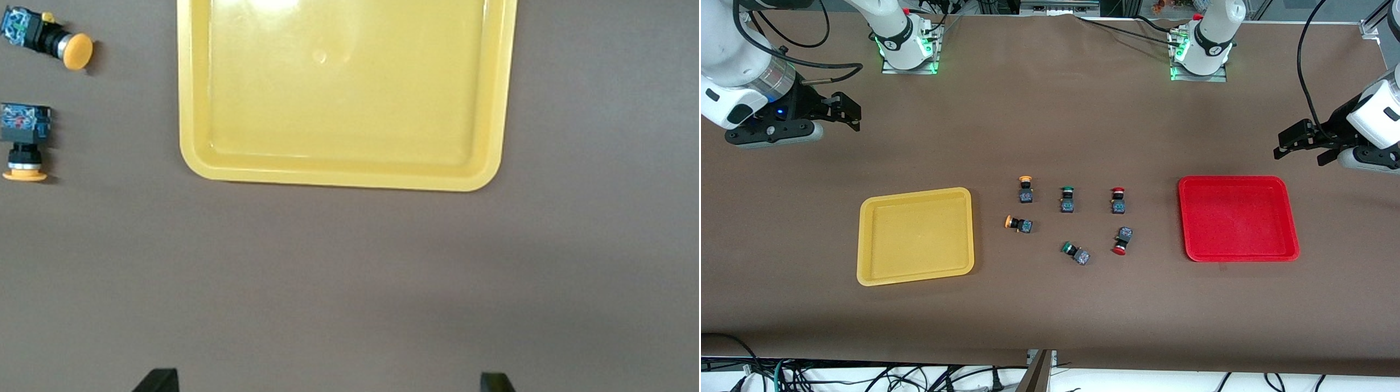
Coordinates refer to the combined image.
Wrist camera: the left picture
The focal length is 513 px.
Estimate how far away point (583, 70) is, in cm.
54.4
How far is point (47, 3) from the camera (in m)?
0.52
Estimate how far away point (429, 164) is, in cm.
56.1
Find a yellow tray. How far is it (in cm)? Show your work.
Position in the image: (349, 47)
Endpoints: (178, 40), (511, 56)
Size in pixels = √((511 − 178)² + (56 − 40)²) = 333 px
True size ≈ 33.7 cm
Depth = focal length × true size / size in pixels = 513 × 33.7 / 333 = 51.9 cm
